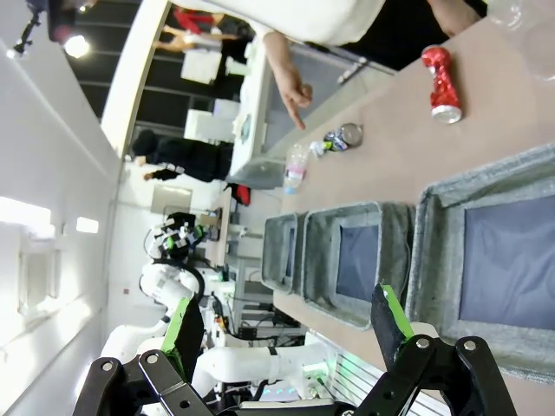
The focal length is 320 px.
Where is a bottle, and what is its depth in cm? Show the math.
Location: (297, 159)
Edges: (290, 193), (300, 144)
Apparent size = sqrt((300 - 290)^2 + (193 - 144)^2) = 50 px
Physical size ≈ 16.7 cm
Distance from the camera = focal length * physical size / apparent size = 320 * 16.7 / 50 = 106.9 cm
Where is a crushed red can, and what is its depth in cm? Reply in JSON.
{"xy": [436, 56], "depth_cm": 42.1}
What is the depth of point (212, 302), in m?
2.455
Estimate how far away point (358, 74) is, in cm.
254.4
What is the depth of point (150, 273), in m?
1.020
